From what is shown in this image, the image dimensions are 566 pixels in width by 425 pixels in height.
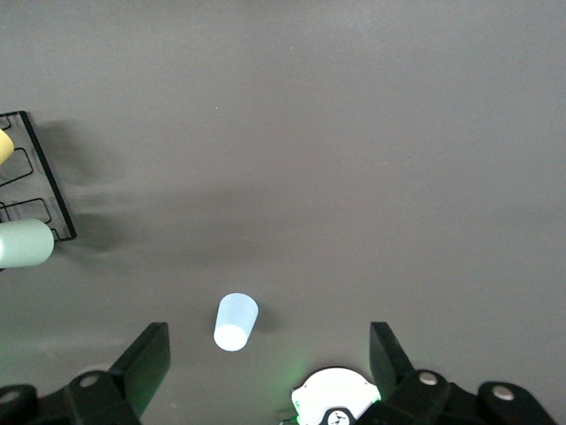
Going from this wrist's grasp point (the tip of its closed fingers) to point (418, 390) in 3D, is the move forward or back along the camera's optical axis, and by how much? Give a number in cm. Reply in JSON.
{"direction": "back", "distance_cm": 6.5}

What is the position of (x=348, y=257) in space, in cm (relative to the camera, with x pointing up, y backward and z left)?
(-7.8, -62.0, -11.3)

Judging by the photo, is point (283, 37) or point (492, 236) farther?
point (492, 236)

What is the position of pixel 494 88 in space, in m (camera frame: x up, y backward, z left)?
(0.187, -0.506, -0.312)

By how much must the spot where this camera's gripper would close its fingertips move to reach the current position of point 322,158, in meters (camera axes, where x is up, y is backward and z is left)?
(0.148, -0.391, -0.071)

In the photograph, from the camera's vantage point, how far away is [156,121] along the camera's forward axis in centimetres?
54.3

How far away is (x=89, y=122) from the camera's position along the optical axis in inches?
21.54

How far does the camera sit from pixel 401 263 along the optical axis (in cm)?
62.1

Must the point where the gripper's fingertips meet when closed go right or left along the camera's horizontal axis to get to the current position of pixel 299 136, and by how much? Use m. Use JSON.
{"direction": "right", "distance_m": 0.033}

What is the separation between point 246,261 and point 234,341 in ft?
0.456

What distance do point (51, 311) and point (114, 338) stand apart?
13.6 centimetres

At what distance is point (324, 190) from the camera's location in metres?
0.575

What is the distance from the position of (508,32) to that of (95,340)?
915 mm

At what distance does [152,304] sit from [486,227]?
0.637 m

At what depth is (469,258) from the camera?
0.613 meters

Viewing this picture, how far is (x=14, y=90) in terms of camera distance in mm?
533

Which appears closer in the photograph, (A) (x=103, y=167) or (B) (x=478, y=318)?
(A) (x=103, y=167)

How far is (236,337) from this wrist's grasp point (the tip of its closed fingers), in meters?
0.449

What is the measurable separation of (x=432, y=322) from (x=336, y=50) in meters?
0.527

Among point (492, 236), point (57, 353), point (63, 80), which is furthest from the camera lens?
point (57, 353)

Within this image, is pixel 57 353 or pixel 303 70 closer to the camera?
pixel 303 70

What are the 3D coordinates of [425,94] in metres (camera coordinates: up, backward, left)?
(0.180, -0.513, -0.212)

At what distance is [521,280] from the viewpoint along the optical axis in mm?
625

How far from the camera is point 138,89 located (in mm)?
525

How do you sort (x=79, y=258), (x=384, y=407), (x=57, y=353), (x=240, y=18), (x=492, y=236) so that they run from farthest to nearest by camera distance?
1. (x=57, y=353)
2. (x=79, y=258)
3. (x=492, y=236)
4. (x=240, y=18)
5. (x=384, y=407)

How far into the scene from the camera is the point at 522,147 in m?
0.536

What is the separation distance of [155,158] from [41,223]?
0.675 feet
